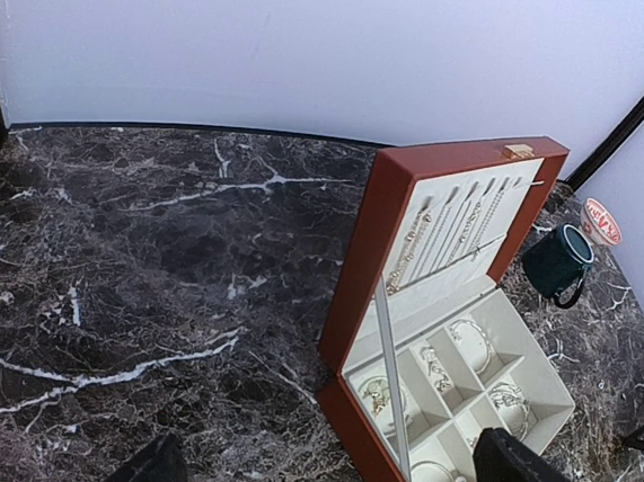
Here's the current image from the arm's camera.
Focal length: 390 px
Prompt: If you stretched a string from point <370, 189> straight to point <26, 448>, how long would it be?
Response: 313 mm

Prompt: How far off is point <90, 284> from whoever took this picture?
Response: 307 mm

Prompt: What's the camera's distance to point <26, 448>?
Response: 205 mm

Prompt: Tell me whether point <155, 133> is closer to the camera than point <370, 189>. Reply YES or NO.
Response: NO

